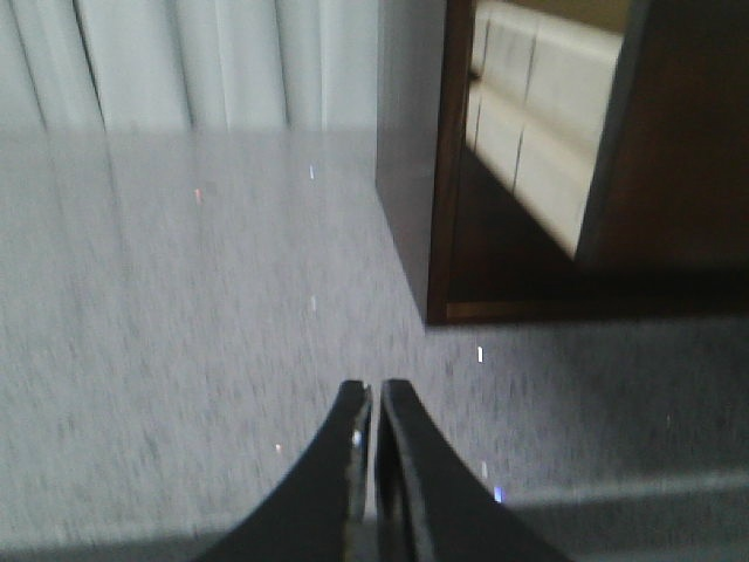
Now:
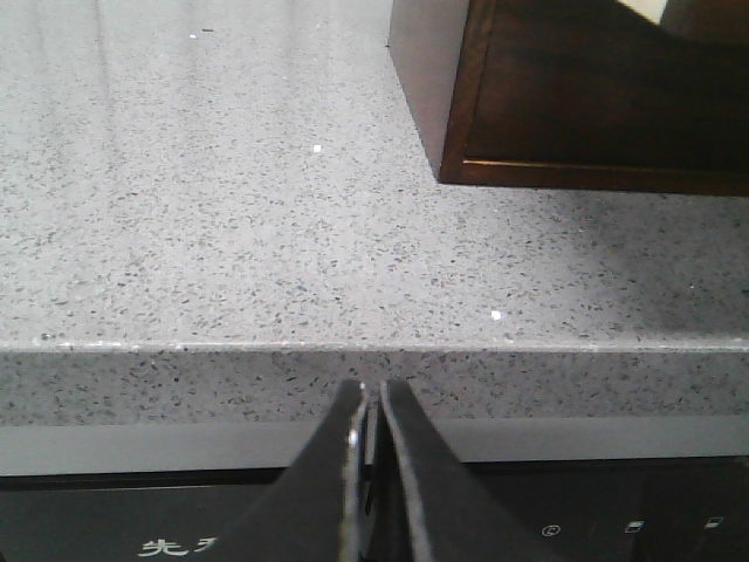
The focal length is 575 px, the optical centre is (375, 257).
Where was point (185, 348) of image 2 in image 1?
[195, 534]
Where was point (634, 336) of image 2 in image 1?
[616, 482]
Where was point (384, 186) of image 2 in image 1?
[376, 337]
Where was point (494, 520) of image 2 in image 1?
on the gripper
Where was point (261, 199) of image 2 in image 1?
[263, 363]
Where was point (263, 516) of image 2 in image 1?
on the gripper
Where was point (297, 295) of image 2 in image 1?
hidden
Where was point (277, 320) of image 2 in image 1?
hidden
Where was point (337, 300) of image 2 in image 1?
hidden
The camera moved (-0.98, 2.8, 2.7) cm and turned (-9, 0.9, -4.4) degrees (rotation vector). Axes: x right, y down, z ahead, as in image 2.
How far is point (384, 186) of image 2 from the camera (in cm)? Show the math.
In image 1: (376, 337)
Lens distortion: small
Corrected for the turn = (376, 337) rotated by (9, -0.9, 4.4) degrees = (364, 246)
Shift in y = 246 - 186 = 60 px
Pixels from centre = 246 - 257 = -11 px
Depth = (focal length * move down - pixels from centre * move ahead) / shift = (575 * 2.8 - (-11) * 2.7) / 60 = (1610 - (-29.7)) / 60 = 1639.7 / 60 = 27.3 cm
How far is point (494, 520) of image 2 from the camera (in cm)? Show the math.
In image 1: it moves with the camera, so can't triangulate
Estimated depth: about 6.9 cm
